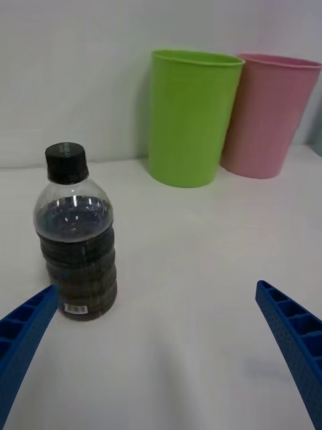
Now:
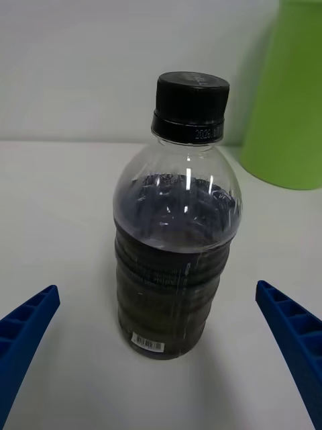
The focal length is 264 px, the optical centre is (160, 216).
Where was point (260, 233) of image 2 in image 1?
[160, 225]
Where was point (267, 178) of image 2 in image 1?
[167, 182]
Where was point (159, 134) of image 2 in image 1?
[51, 179]
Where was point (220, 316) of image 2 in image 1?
[128, 285]
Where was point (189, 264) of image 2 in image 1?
[83, 247]
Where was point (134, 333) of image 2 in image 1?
[65, 304]
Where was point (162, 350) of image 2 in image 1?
[86, 311]
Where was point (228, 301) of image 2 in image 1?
[134, 275]
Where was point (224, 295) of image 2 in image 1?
[132, 271]
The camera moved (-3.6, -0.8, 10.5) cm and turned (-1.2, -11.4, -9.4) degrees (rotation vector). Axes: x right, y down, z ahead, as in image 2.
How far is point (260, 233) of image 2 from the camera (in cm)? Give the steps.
Match in image 1: (160, 225)
Lens distortion: small
Corrected for the turn = (160, 225) rotated by (1.2, 11.4, 9.4) degrees = (212, 224)
Disparity in x = 212 - 260 = -48 px
Pixels from centre = 212 - 160 = 52 px
Depth = (focal length * move right - pixels from centre * move ahead) / disparity = (264 * (-3.6) - 52 * 10.5) / (-48) = (-950.4 - 546) / (-48) = -1496.4 / (-48) = 31.2 cm
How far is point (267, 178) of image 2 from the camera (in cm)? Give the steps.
Match in image 1: (167, 182)
Lens distortion: small
Corrected for the turn = (167, 182) rotated by (1.2, 11.4, 9.4) degrees = (227, 181)
Disparity in x = 227 - 267 = -40 px
Pixels from centre = 227 - 160 = 67 px
Depth = (focal length * move right - pixels from centre * move ahead) / disparity = (264 * (-3.6) - 67 * 10.5) / (-40) = (-950.4 - 703.5) / (-40) = -1653.9 / (-40) = 41.3 cm
